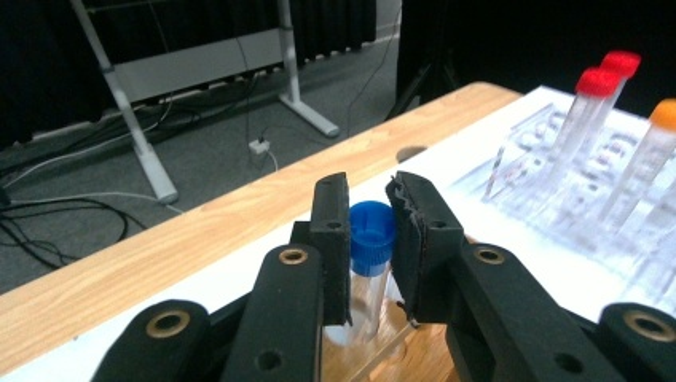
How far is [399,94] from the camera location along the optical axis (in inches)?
58.61

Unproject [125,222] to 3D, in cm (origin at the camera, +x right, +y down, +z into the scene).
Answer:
(-73.2, 10.8, 118.9)

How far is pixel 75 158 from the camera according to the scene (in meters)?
1.496

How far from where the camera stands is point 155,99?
1.785 meters

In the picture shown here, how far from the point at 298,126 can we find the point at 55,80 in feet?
3.654

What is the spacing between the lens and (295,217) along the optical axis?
13.26 inches

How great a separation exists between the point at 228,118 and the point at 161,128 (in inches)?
12.44

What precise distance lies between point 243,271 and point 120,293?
104 mm

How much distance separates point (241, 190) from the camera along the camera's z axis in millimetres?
370

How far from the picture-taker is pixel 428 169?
359mm

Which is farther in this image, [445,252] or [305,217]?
[305,217]

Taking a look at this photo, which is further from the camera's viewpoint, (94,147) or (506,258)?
(94,147)

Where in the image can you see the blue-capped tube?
[370, 239]

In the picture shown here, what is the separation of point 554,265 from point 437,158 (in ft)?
0.509

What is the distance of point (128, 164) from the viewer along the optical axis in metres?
1.448

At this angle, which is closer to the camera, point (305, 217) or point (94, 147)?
point (305, 217)

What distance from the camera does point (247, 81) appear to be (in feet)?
6.603

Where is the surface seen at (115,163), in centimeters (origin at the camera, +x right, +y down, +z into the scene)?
(-93.9, -11.8, 145.8)
